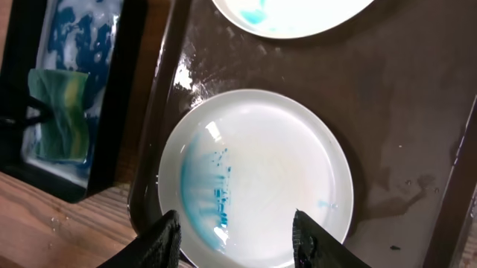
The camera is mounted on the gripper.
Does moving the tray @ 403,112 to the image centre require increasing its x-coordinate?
no
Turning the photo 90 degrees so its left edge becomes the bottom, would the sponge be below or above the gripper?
below
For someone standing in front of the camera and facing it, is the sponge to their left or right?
right
